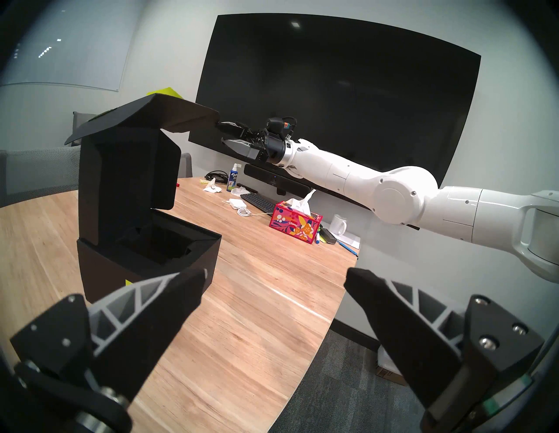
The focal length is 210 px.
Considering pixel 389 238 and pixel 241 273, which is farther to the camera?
pixel 389 238

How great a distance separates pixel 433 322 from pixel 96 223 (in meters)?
0.448

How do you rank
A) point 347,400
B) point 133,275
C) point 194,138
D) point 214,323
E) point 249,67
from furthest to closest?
1. point 194,138
2. point 249,67
3. point 347,400
4. point 214,323
5. point 133,275

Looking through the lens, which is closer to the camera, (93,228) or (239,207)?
(93,228)

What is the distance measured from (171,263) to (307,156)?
15.73 inches

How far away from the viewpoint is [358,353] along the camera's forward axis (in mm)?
1369

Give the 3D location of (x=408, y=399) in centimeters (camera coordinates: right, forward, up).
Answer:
(83.1, 106.6, -116.9)

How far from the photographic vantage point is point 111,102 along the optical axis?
80.80 inches

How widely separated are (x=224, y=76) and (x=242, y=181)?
2.443 ft

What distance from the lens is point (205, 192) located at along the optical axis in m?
1.242

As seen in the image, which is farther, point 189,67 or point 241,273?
point 189,67

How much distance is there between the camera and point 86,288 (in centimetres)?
36.8

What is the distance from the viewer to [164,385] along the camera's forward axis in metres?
0.302

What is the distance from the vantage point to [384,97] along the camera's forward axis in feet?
3.226

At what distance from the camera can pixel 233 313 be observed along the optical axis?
0.501 meters

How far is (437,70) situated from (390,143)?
43.1 cm

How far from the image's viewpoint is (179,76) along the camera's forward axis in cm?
165.3

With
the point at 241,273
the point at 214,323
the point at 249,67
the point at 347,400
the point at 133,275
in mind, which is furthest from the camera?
the point at 249,67

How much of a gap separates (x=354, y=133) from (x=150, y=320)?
120.3 cm

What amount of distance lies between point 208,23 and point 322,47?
1074 millimetres

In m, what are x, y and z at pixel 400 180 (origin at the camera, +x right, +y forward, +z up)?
(0.230, 0.381, 0.064)

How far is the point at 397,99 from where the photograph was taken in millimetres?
957

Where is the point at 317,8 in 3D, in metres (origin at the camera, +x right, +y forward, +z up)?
(0.247, 1.095, 1.281)
